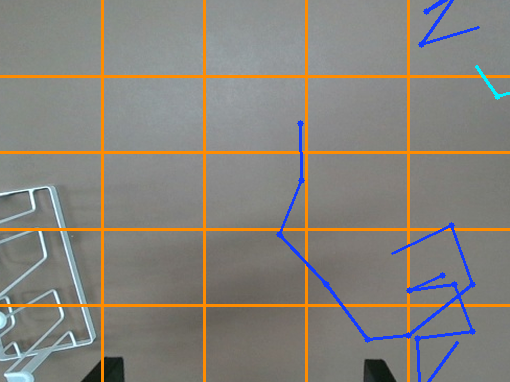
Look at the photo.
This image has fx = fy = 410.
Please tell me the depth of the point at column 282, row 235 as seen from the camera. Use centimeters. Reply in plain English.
Somewhere near 55.5cm.
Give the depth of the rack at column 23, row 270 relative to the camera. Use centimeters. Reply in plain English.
It's 55.7cm away.
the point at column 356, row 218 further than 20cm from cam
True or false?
True
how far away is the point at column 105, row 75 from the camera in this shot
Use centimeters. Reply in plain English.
The camera is 52.4cm from the point at column 105, row 75.
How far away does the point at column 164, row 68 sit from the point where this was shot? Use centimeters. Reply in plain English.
Looks like 52.4cm.
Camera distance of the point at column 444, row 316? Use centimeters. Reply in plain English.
It's about 57.5cm away.
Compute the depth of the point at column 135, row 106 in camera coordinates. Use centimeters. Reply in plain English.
Looks like 53.0cm.
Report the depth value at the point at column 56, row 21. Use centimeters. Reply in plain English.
It's 51.5cm away.
